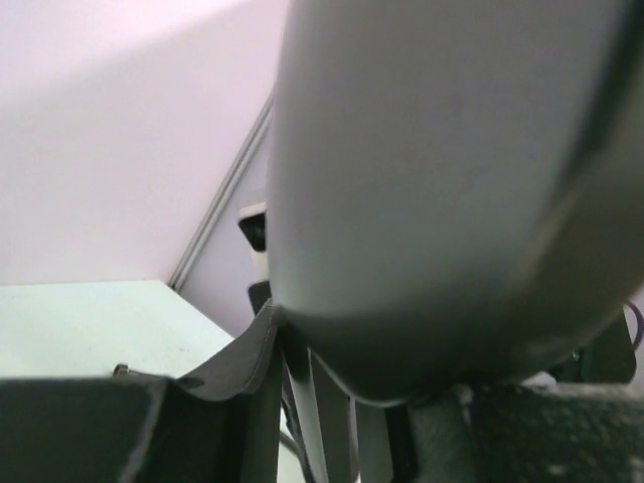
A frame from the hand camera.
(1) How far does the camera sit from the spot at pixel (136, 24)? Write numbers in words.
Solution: Twenty-three inches
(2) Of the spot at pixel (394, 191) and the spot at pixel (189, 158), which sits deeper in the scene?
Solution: The spot at pixel (189, 158)
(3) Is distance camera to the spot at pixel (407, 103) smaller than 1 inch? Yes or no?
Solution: No
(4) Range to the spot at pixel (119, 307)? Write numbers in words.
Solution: Thirty inches
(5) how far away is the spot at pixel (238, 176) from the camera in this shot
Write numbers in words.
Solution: Thirty-nine inches
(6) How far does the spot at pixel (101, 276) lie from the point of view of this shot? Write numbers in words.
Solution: Thirty-one inches
